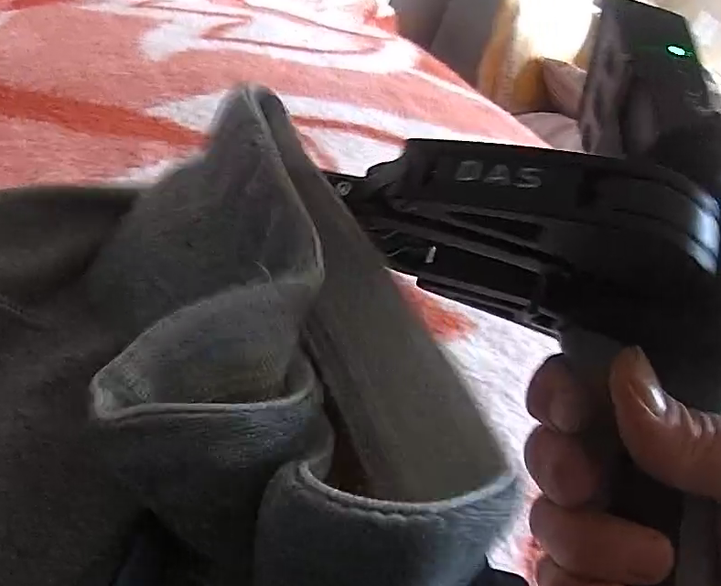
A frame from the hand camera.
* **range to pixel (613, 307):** 4.8 inches.
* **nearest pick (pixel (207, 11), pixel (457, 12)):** Pixel (207, 11).
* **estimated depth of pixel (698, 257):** 3.9 inches.
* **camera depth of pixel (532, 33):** 42.5 inches.
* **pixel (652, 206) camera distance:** 4.0 inches.
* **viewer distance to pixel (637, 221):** 4.0 inches.
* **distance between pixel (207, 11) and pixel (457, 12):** 28.5 inches.
